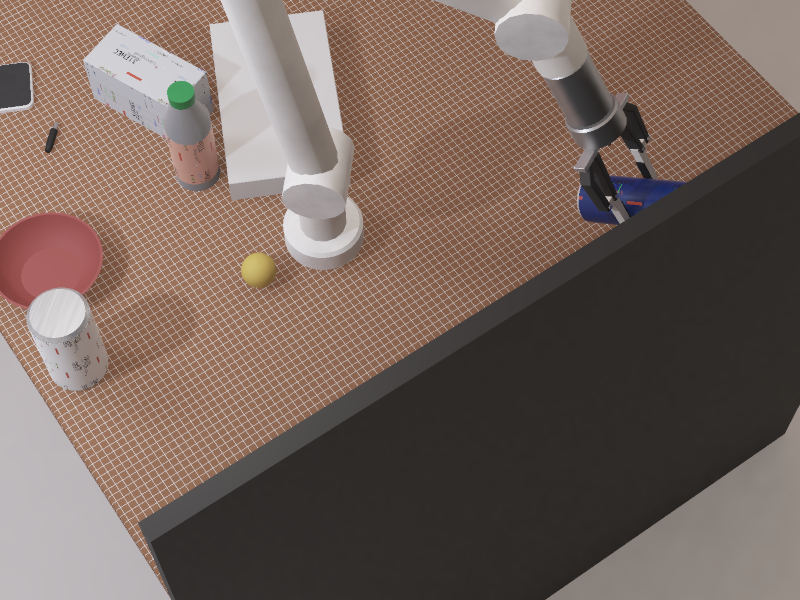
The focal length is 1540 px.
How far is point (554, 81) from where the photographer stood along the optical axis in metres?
1.50

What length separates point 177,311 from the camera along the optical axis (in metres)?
1.74

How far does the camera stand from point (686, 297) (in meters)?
1.58

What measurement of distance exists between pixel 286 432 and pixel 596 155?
485 millimetres

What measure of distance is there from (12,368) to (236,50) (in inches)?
31.97

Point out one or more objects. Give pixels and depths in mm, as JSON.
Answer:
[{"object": "box", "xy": [140, 77], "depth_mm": 1802}, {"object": "ball", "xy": [258, 270], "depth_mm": 1720}]

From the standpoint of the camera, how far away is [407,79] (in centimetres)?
189.4

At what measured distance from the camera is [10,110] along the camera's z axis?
186.9 centimetres

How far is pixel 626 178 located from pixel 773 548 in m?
0.86

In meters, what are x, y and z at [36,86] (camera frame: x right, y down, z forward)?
(-0.447, -0.263, 1.892)

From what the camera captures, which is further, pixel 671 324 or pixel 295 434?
pixel 671 324

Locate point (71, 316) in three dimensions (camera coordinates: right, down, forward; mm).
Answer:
(-341, 17, 1596)

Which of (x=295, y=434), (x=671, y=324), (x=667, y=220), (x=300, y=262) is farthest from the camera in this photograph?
(x=300, y=262)

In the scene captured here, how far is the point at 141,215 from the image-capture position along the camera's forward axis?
1.80m

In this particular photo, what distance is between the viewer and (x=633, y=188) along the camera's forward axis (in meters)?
1.63

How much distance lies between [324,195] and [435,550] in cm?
41.9

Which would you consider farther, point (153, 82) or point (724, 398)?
point (724, 398)

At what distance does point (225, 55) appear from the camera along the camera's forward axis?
1.87m
